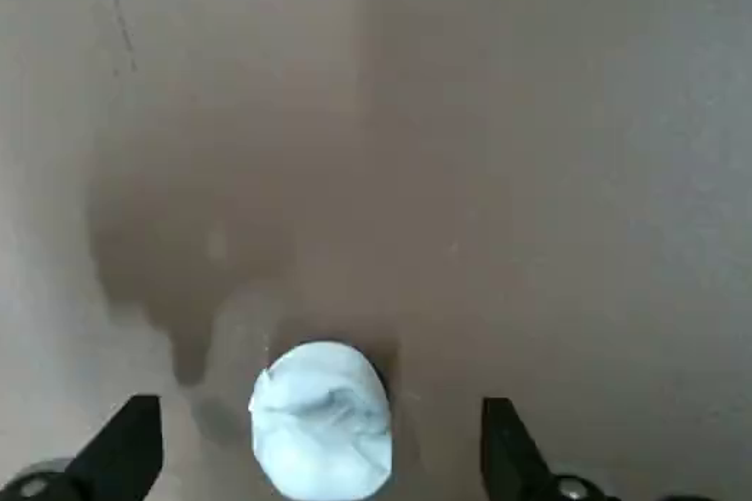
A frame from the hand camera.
- fingertip move to the pellet (L/R, U/D, F/B): Left 1 mm, then down 6 mm, then back 9 mm.
